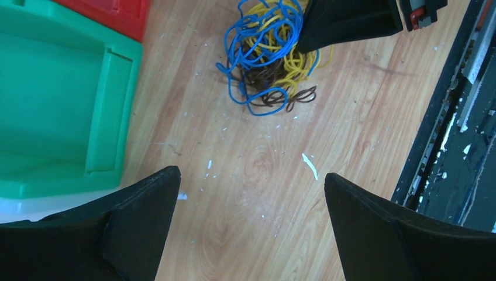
### Where is the bright green bin at <69, 61> left-right relative to the gripper fingers, and how far?
[A] left: 16 centimeters
[B] right: 16 centimeters
[A]

### Where is the red bin at <121, 14> left-right relative to the gripper fingers, and how far?
[A] left: 10 centimeters
[B] right: 10 centimeters
[A]

### Looking down the gripper's axis, how far ahead of the tips is the bright green bin at <69, 61>?
[A] 11 centimeters
[B] 5 centimeters
[C] 22 centimeters
[D] 44 centimeters
[A]

### How far should I advance the hand so its fingertips are level with the red bin at <121, 14>?
[A] 39 centimeters
[B] 20 centimeters
[C] 11 centimeters
[D] 6 centimeters
[C]

